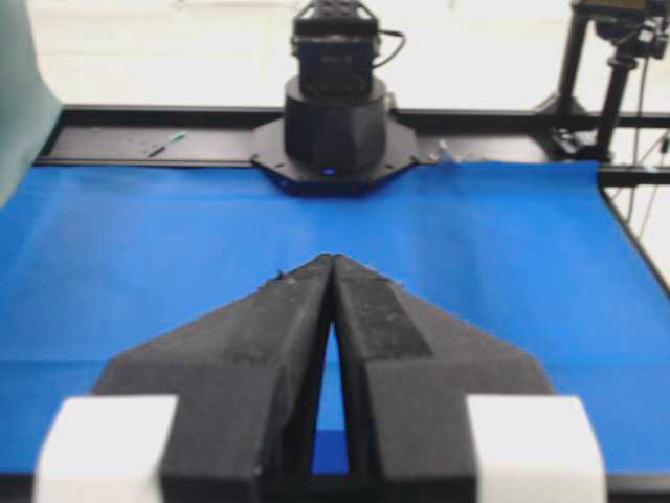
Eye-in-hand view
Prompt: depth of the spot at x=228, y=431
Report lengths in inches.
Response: 3.0

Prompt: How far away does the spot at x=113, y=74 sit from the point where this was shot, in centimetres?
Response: 266.4

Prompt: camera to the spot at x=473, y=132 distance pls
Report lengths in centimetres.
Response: 90.4

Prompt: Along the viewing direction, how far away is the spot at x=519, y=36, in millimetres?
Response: 2902

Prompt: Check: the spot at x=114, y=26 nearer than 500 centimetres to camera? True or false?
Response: True

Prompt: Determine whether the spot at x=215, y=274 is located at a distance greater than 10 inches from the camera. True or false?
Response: True

